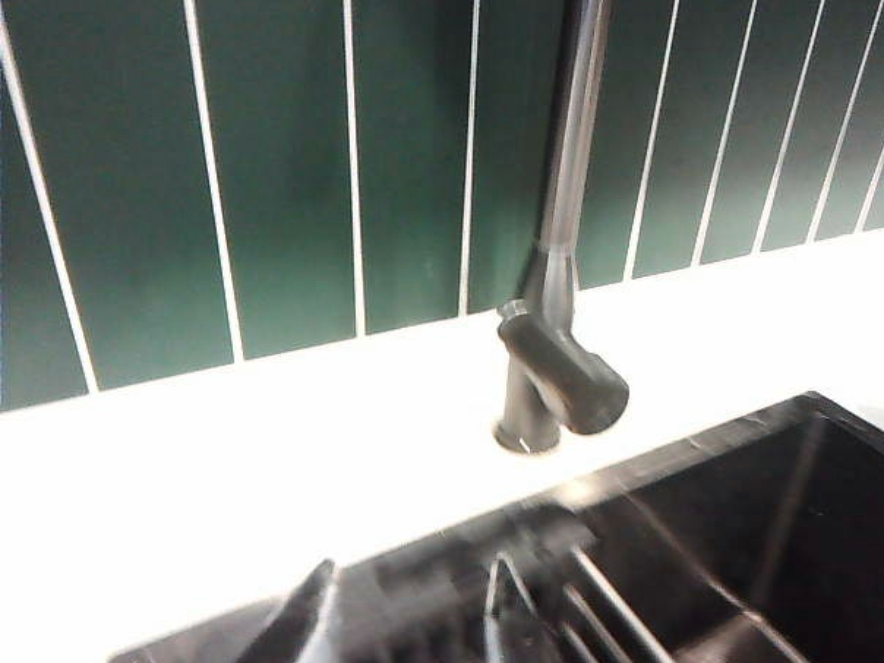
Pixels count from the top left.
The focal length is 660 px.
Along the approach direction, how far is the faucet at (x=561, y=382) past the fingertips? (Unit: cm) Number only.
22.1
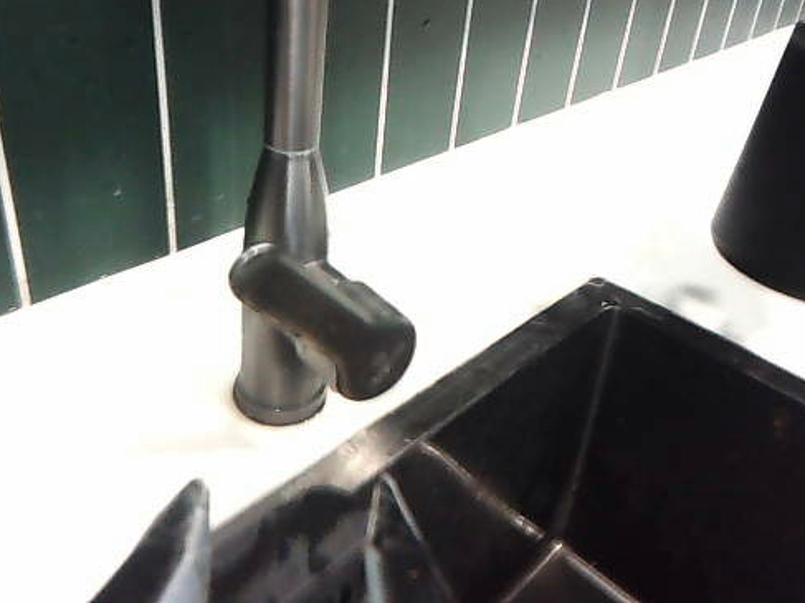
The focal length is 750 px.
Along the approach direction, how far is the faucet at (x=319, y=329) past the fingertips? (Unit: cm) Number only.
15.6
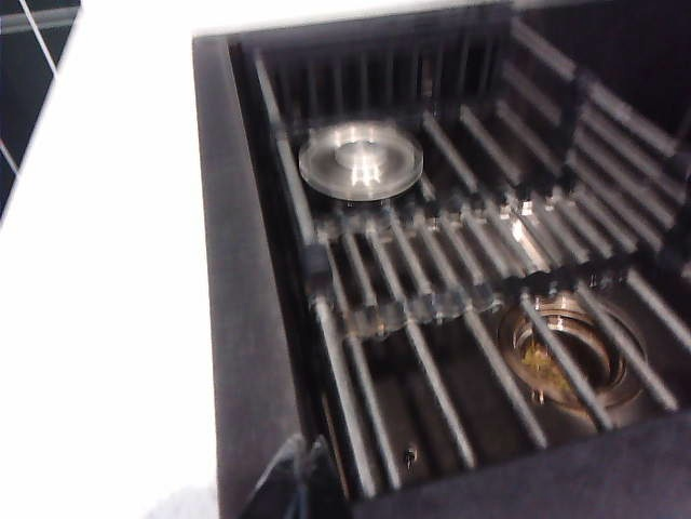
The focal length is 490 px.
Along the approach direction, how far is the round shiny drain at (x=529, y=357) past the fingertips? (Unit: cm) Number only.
25.3
